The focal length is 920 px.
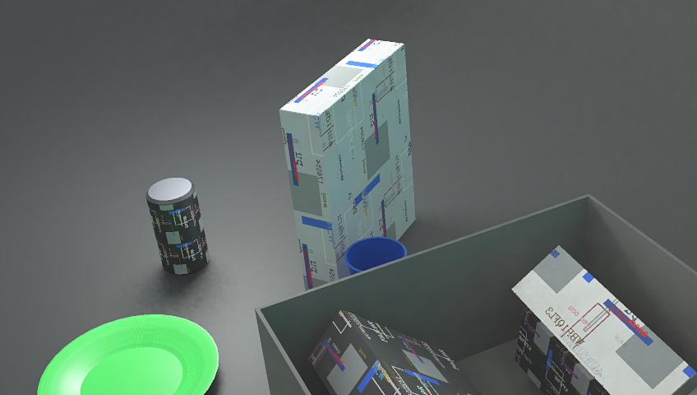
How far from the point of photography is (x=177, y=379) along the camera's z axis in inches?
42.34

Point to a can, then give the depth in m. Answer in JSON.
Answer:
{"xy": [177, 225], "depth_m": 1.213}

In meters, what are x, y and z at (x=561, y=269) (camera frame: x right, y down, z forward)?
(0.218, 0.073, 0.934)

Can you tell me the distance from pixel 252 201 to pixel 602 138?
570mm

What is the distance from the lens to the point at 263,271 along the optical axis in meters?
1.25

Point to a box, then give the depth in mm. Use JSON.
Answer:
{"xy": [349, 158], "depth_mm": 1110}

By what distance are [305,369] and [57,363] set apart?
332 mm

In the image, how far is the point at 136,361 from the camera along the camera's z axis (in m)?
1.11

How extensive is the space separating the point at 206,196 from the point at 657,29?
98.6 cm

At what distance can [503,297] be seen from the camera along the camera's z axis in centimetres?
104.3

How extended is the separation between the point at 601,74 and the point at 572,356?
2.925ft

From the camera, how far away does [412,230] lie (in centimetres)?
130.3

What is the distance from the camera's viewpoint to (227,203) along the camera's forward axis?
141.0 centimetres

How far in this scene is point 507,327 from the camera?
42.10 inches

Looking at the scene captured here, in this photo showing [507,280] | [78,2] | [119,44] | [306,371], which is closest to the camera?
[306,371]

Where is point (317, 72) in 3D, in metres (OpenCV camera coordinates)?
(-0.060, -0.244, 1.798)

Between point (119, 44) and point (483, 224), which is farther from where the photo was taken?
point (119, 44)

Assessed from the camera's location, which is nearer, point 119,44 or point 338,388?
point 338,388

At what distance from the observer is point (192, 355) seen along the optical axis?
43.34 inches
